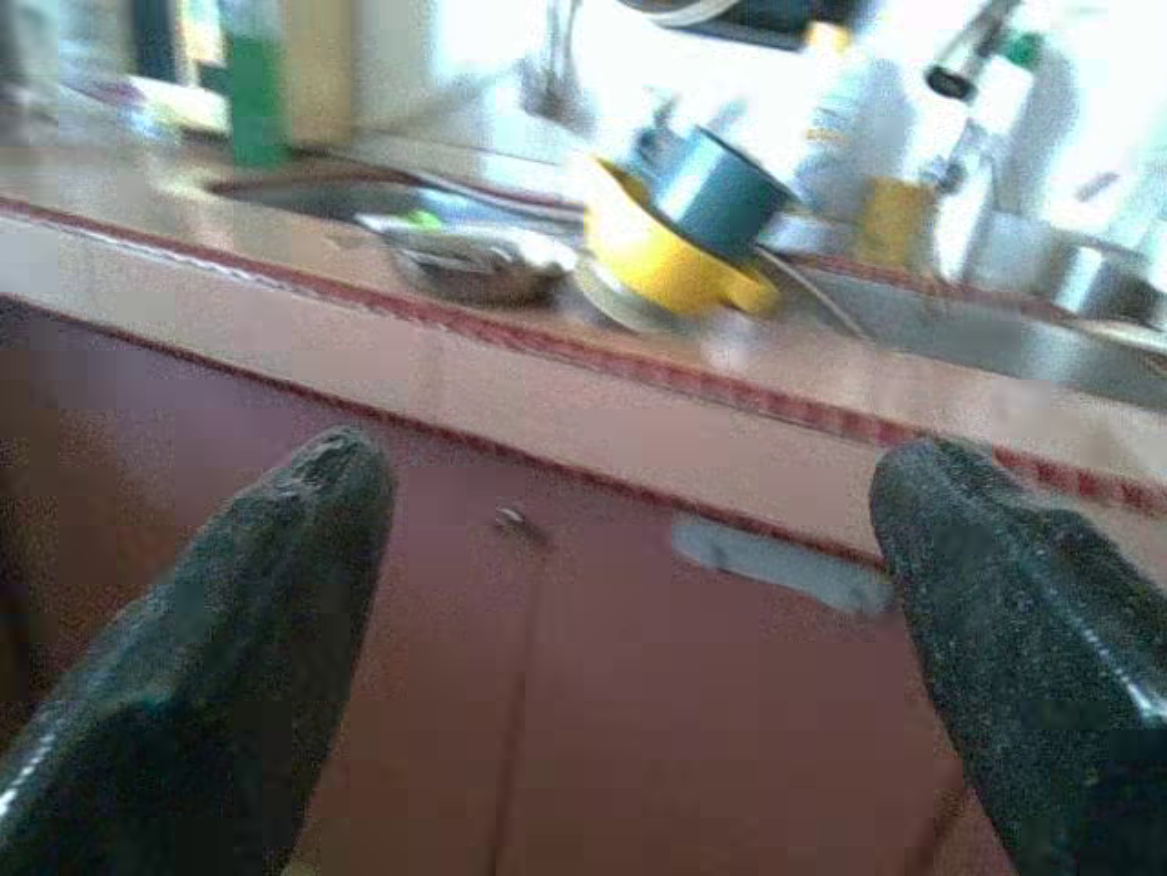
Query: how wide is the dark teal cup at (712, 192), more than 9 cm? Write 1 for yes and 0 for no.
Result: 0
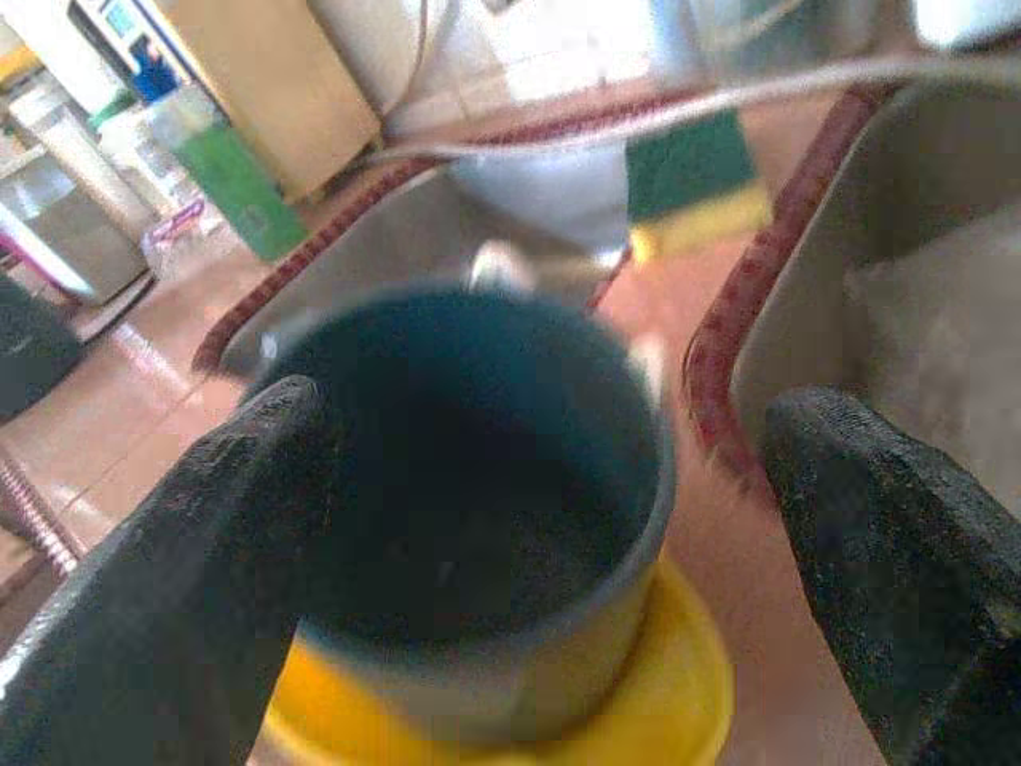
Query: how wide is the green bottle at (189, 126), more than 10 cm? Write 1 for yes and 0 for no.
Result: 0
